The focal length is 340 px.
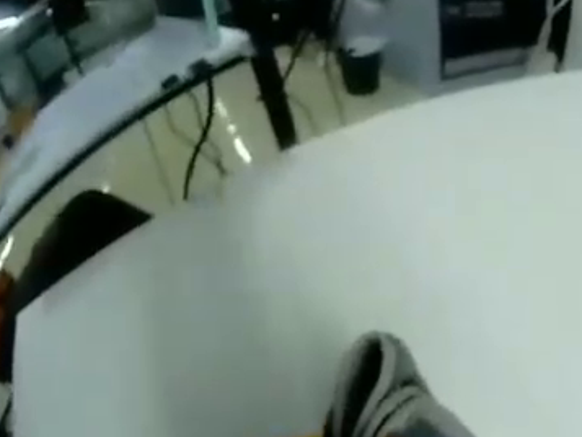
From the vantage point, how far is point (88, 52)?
9.449ft

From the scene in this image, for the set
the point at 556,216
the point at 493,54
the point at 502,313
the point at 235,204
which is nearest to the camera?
the point at 502,313

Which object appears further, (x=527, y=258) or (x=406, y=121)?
(x=406, y=121)

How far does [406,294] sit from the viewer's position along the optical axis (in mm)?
204

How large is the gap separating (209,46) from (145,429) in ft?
0.887

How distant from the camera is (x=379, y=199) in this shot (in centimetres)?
26.9

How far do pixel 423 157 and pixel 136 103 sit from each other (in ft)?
0.801

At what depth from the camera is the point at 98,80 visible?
33.8 cm

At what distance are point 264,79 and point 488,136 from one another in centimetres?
29.6

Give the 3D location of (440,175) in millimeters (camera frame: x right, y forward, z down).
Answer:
(125, 274, -40)

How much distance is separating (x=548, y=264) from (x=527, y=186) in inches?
3.32

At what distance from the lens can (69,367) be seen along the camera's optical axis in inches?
9.15

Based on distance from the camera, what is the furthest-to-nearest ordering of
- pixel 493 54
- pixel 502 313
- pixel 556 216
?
pixel 493 54 > pixel 556 216 > pixel 502 313

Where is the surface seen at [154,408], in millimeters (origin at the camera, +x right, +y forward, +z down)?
(-96, 191, 119)

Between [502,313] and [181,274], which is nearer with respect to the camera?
[502,313]

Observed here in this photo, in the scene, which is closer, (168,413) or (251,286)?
(168,413)

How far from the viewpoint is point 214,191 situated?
33.0cm

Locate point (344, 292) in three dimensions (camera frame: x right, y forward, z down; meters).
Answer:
(0.034, 0.217, 0.048)

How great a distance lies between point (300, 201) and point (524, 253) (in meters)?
0.180

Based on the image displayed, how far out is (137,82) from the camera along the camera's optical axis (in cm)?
25.4

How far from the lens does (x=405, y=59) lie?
1.825 metres

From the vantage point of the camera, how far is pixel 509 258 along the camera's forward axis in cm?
20.2

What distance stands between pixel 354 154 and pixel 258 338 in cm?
19.3
